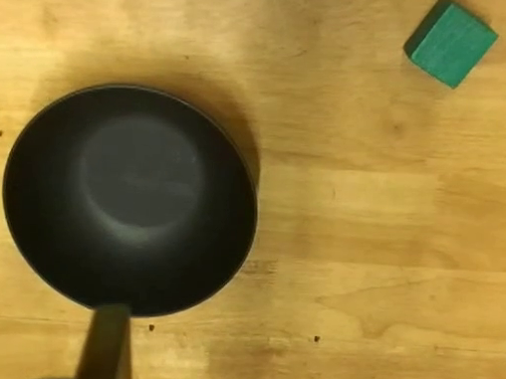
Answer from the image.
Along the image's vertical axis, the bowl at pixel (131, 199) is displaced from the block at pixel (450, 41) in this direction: down.
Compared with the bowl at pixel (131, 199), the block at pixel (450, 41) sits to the right in the photo.
